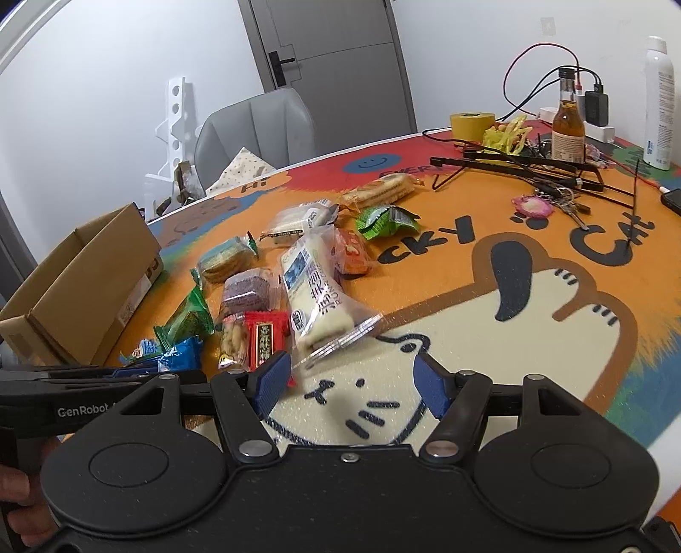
* **the long white bread pack at column 317, row 293 z-depth:** 204 mm.
* **depth of the grey chair at column 255, row 127:** 1064 mm.
* **range to the brown bottle at column 568, row 123:** 316 mm.
* **the red bar at column 264, row 340 distance from viewpoint:** 206 mm.
* **more remote of the point at column 476, row 352 and the point at column 228, row 81:** The point at column 228, row 81.
* **far object the point at column 513, row 459 vs the point at column 589, row 319:** The point at column 589, row 319.
* **the brown bottle at column 568, row 123 to the grey chair at column 255, row 127 dist:** 1058 mm.
* **estimated 3D distance, the red bar at column 264, row 340 to the point at column 589, row 319:** 226 mm.
